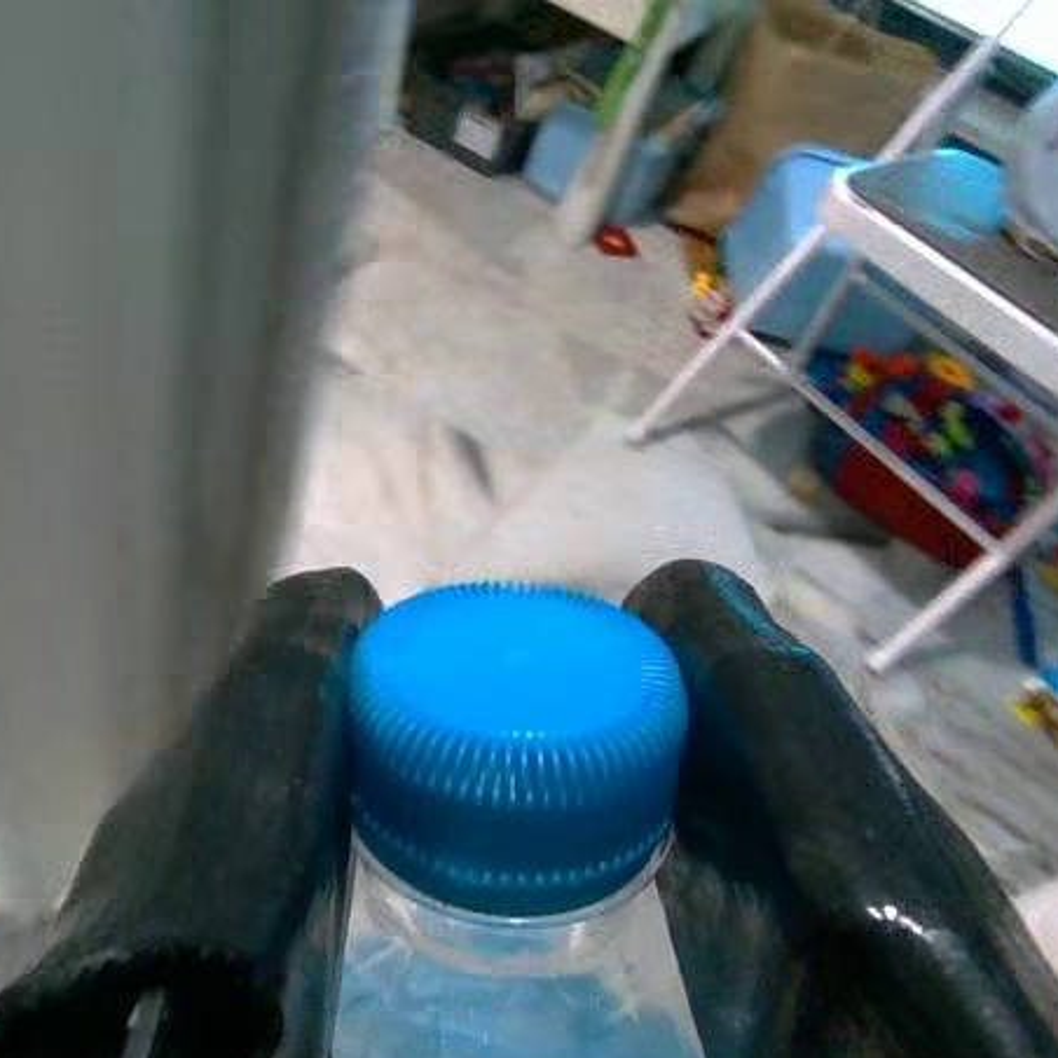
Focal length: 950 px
How broad is the bright blue ribbed cap, in inches? Format: JSON
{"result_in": 1.0}
